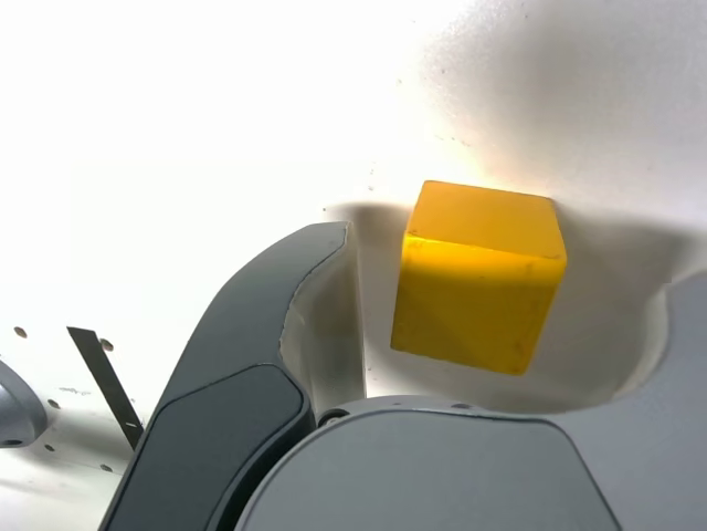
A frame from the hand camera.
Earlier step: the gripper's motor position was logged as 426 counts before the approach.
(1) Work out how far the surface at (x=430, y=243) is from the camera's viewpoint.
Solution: 4 inches.
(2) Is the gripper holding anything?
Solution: No, the gripper's jaws are open and do not appear to be holding anything.
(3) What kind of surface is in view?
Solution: It is a white, brightly lit surface with some small dark holes and marks.
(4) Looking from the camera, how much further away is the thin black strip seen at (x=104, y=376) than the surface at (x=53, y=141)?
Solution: 3 inches.
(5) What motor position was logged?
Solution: 426 counts
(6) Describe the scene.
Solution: A yellow cube sits on a white surface between the open grey jaws of a gripper. To the left there are a thin black strip, a few small dark holes and part of a rounded grey object at the edge. Bright light washes out much of the upper left.
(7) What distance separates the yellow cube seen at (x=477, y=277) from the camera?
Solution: 4 inches.
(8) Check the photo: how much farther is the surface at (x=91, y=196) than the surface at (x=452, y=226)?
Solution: 3 inches.
